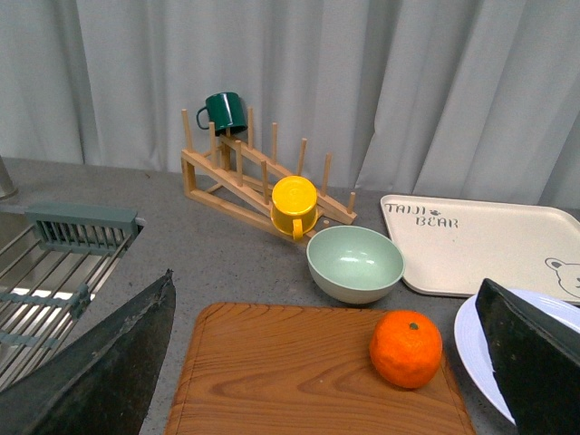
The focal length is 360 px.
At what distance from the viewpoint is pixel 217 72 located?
2.260 ft

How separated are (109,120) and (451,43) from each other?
2.240ft

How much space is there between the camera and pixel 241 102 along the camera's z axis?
712mm

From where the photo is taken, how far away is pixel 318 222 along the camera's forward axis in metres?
0.674

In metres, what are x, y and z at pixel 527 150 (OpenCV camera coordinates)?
(0.468, -0.142, 0.705)

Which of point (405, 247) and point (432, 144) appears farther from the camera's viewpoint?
point (432, 144)

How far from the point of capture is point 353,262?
0.560m

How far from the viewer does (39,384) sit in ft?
0.202

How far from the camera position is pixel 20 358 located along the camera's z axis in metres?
0.460

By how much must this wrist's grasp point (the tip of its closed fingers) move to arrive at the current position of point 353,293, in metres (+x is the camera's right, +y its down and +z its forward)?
(0.070, 0.070, 0.351)

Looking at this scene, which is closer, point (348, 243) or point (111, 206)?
point (348, 243)

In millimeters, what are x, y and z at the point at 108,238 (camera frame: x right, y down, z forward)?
(-336, 29, 666)

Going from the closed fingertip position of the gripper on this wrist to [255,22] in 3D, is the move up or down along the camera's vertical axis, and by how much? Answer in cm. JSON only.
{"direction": "up", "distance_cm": 37.1}

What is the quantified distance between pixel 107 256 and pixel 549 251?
31.36 inches

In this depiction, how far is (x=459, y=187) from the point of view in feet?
2.493

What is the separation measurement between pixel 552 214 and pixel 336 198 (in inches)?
17.92

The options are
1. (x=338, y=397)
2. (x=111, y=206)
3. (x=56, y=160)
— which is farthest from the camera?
(x=56, y=160)

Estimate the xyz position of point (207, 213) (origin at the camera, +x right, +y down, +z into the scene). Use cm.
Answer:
(-15.5, -1.8, 68.1)

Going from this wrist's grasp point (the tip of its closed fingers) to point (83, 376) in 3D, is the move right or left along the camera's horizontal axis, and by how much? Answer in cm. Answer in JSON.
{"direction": "left", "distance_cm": 4.7}

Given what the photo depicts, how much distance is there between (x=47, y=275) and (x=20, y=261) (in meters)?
0.069

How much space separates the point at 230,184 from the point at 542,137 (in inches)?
23.53

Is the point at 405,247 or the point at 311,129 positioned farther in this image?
the point at 311,129

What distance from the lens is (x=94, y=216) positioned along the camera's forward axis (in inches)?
25.31

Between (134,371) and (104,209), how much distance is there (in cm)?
65.9

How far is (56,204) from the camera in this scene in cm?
66.3

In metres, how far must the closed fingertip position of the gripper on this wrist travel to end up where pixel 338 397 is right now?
0.325

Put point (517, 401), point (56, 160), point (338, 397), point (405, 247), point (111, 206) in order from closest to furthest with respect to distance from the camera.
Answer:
1. point (517, 401)
2. point (338, 397)
3. point (405, 247)
4. point (111, 206)
5. point (56, 160)
